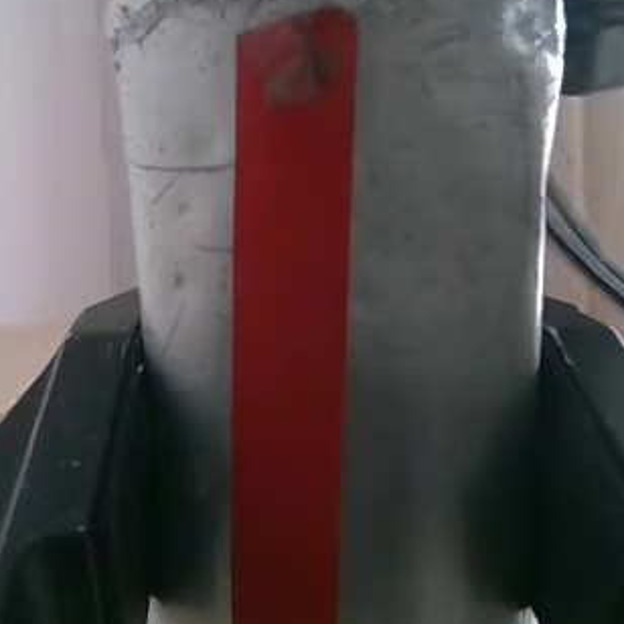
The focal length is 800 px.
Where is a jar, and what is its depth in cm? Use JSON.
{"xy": [325, 385], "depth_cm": 6.5}
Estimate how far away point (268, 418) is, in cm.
6.6
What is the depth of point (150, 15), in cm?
6.6
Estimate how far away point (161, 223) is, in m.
0.069
